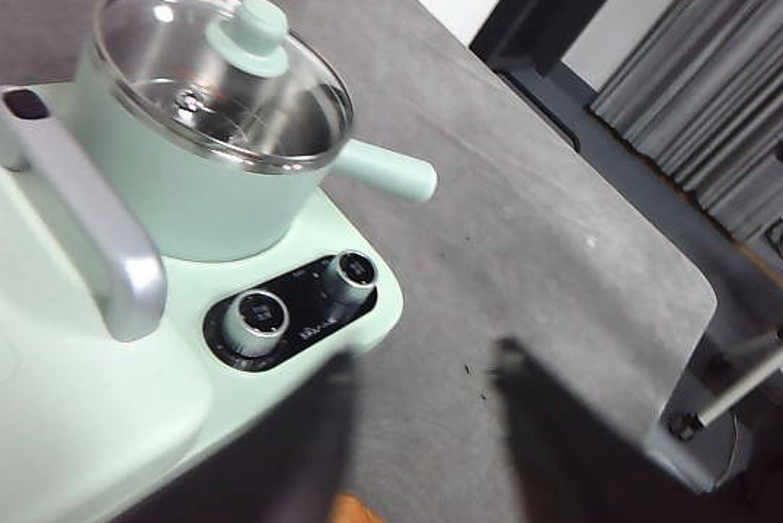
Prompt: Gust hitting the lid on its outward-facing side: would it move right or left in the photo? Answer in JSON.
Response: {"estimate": "right"}

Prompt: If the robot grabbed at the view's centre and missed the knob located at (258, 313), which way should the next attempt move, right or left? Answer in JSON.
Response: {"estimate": "left"}

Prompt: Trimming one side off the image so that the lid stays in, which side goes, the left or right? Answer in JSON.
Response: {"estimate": "right"}

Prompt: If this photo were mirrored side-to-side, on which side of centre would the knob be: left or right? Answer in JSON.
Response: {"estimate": "right"}

